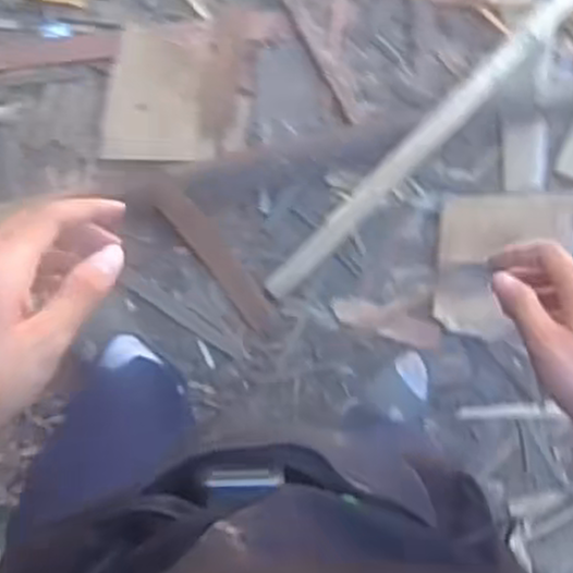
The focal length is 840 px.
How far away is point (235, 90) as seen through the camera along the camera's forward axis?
1.50m

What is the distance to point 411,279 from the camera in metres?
1.49

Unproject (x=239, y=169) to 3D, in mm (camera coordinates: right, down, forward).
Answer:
(-79, -205, 1486)

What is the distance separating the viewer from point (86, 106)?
150.8cm

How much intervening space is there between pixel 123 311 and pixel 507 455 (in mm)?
754

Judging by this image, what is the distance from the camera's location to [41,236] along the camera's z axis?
45.3 cm

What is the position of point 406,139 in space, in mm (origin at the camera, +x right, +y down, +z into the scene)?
(206, -248, 1403)

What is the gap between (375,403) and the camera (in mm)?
1525

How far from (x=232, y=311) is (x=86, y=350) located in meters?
0.26

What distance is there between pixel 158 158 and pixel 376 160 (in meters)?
0.37

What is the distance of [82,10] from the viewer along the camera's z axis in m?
1.51

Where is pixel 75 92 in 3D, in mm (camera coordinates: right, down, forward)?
(-358, -336, 1507)

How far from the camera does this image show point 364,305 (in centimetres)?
151.2

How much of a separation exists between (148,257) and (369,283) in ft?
1.29

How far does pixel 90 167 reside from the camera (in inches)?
59.14

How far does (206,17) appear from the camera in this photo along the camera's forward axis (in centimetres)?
149.5

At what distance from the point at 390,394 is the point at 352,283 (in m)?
0.22

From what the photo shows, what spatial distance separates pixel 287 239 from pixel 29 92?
1.657ft
